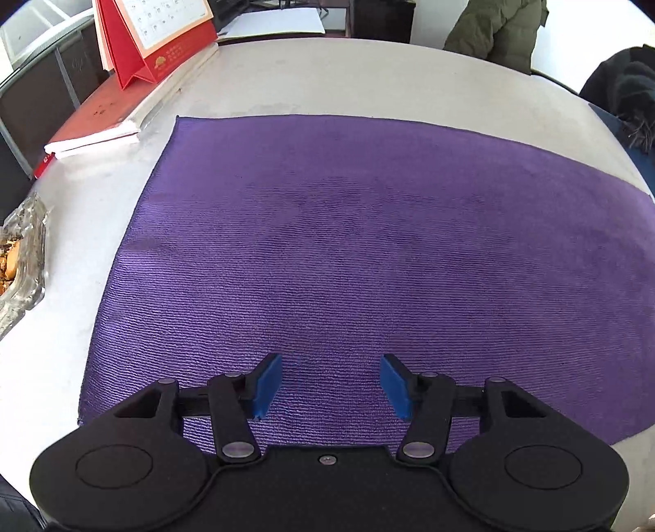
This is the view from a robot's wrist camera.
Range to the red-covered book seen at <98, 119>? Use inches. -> 10.3
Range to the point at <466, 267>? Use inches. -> 7.8
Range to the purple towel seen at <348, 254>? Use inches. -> 7.9
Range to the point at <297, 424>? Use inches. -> 6.0
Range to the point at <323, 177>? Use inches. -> 9.2
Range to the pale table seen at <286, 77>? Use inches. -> 12.7
